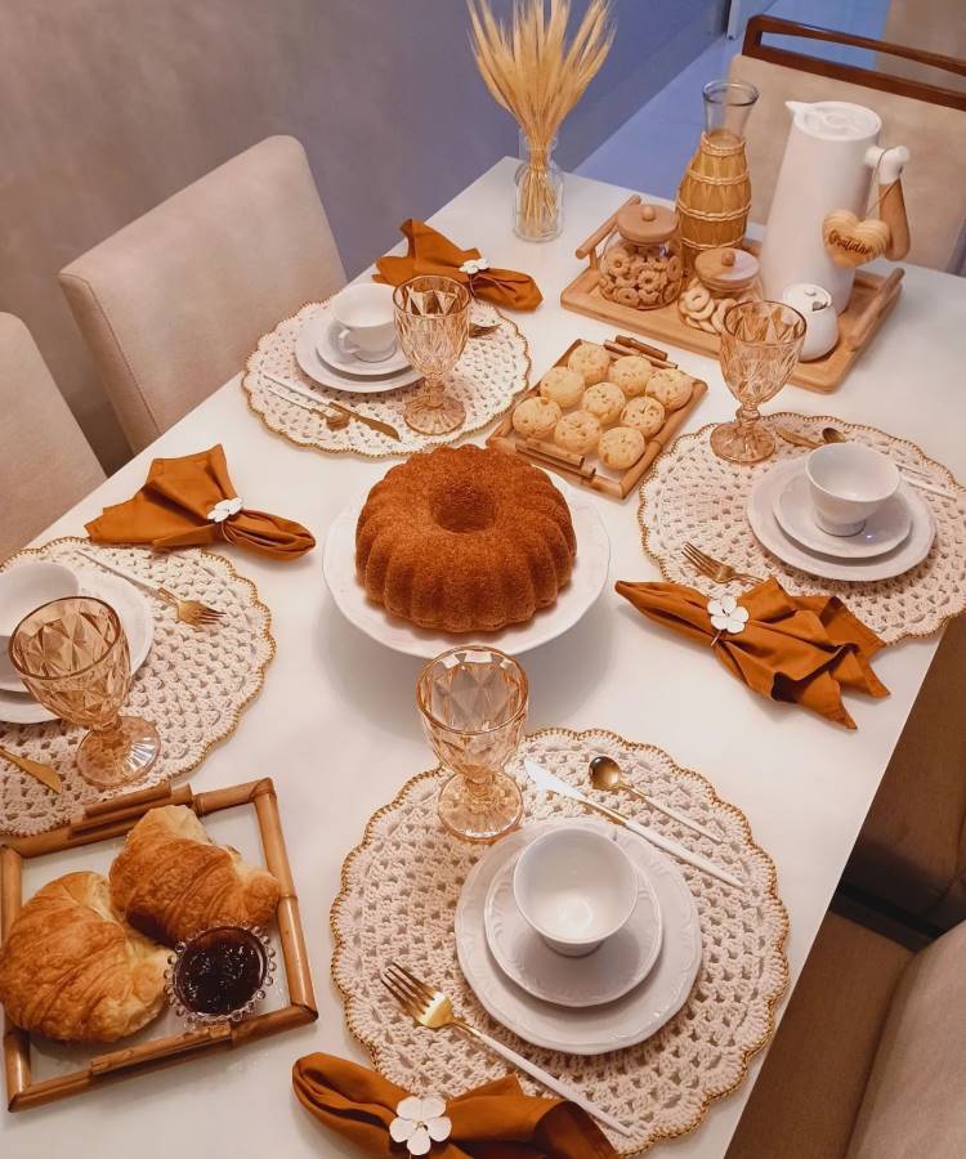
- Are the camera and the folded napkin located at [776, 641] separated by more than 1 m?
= yes
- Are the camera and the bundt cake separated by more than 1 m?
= yes
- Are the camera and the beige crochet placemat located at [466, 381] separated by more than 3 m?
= no
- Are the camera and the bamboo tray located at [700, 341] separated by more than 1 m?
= yes
